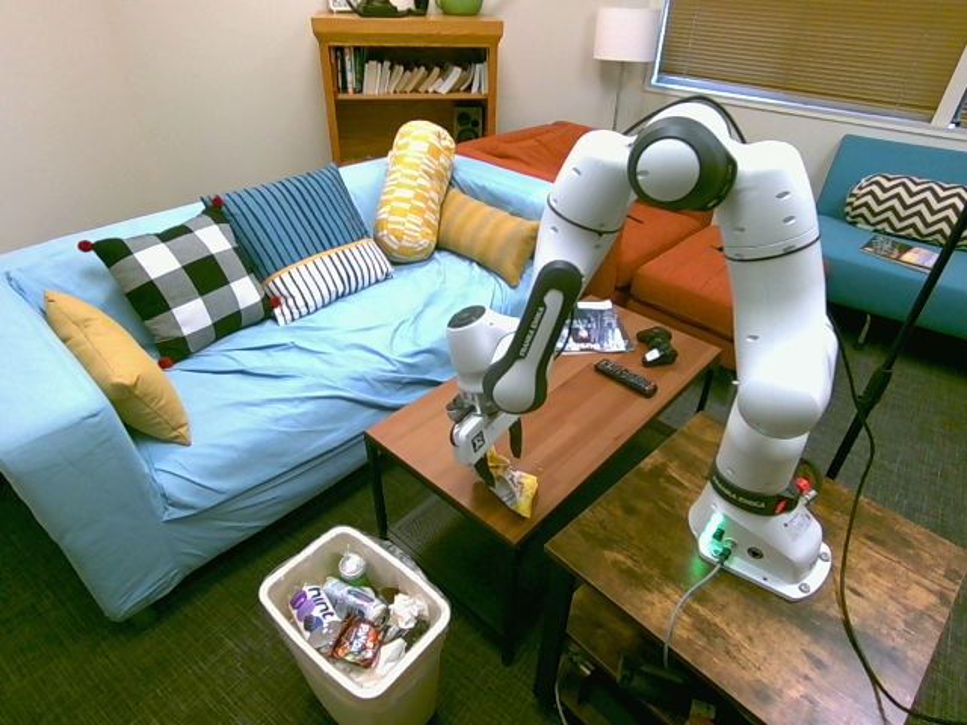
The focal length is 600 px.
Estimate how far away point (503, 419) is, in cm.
109.7
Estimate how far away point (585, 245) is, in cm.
81.1
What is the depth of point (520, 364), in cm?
87.4
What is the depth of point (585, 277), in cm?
82.5
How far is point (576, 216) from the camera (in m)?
0.792
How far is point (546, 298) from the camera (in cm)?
82.6
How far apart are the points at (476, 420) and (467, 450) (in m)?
0.054
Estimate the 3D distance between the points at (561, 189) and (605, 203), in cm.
6.2
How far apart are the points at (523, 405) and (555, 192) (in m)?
0.309
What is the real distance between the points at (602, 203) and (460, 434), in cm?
45.1
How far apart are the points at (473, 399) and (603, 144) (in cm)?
46.1
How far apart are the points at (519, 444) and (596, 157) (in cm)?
59.1
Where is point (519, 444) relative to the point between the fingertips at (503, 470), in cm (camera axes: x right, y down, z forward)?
2.9, -4.9, 0.3
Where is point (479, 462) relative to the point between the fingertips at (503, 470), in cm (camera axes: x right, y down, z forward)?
-4.6, -2.8, -7.7
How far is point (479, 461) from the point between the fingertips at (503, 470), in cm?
9.9
